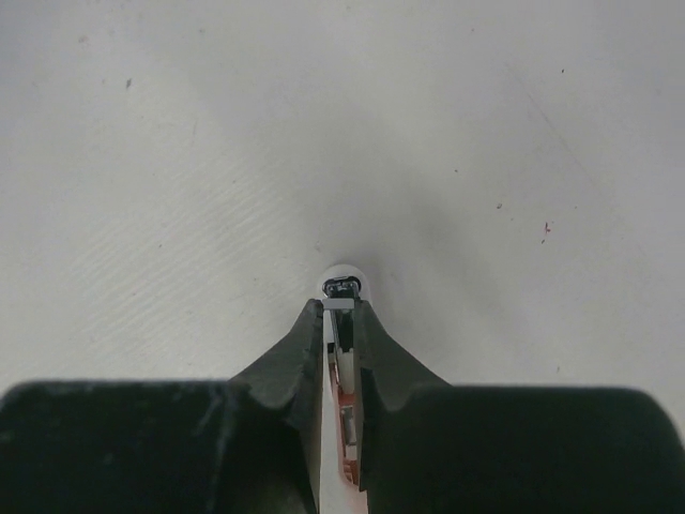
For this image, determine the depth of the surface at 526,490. approximately 29 mm
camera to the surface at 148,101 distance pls approximately 222 mm
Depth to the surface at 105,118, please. approximately 221 mm
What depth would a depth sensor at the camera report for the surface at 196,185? approximately 220 mm
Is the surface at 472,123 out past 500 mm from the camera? no
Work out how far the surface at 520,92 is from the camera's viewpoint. approximately 223 mm
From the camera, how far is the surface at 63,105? approximately 221 mm
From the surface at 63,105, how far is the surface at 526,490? approximately 271 mm
